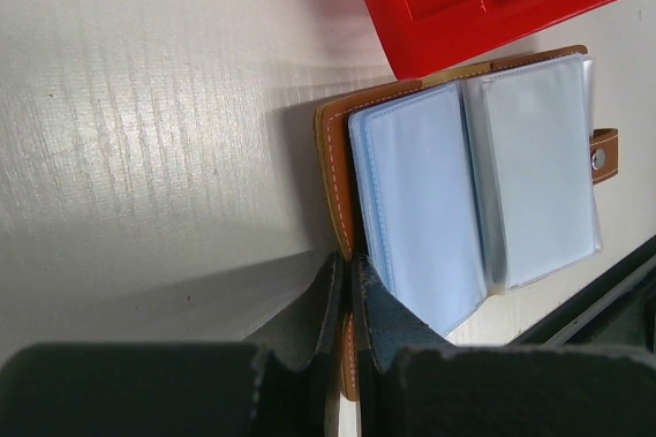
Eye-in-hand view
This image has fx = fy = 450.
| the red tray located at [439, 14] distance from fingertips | 0.078 m |
